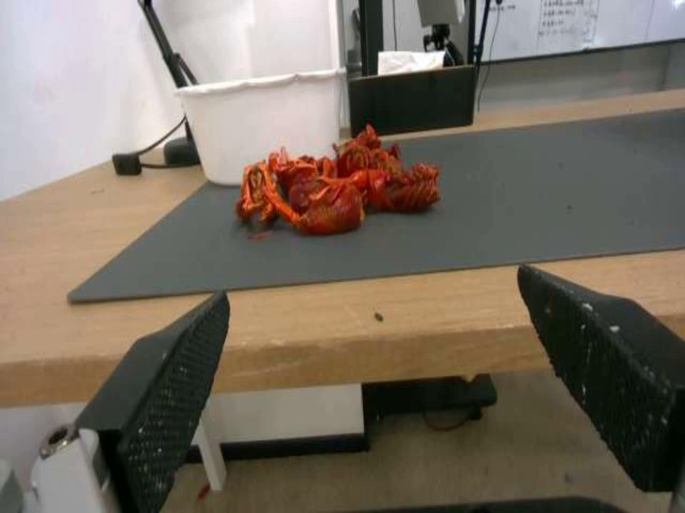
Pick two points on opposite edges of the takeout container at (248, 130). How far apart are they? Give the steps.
Actual size ≈ 18.5 cm
Edge pixels: (194, 137), (340, 119)
Apparent size = √((340 - 194)² + (137 - 119)²) = 147 px
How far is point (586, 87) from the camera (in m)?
2.713
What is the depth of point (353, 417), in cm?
105.2
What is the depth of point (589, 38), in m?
2.380
